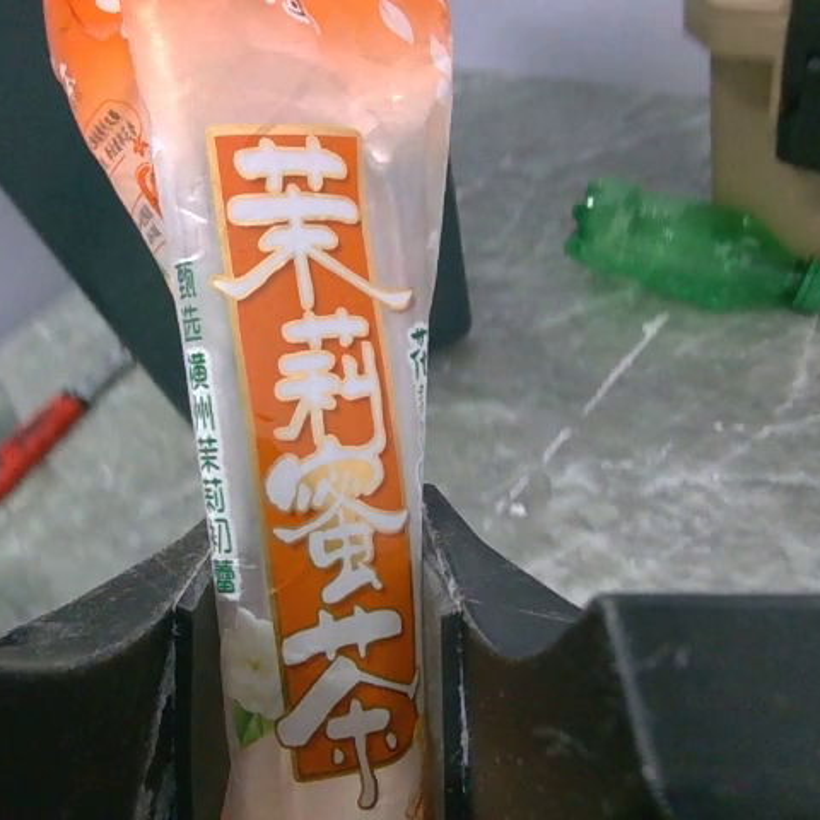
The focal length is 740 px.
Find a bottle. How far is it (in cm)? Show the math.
Pixel: (694, 248)
Edges: (693, 302), (716, 206)
Apparent size = √((716 − 693)² + (302 − 206)²) = 99 px
Real size ≈ 6.0 cm
Depth = focal length × real size ÷ apparent size = 740 × 6.0 ÷ 99 = 44.8 cm
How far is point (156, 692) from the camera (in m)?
0.076
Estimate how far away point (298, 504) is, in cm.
9.5
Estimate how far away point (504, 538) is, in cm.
40.1
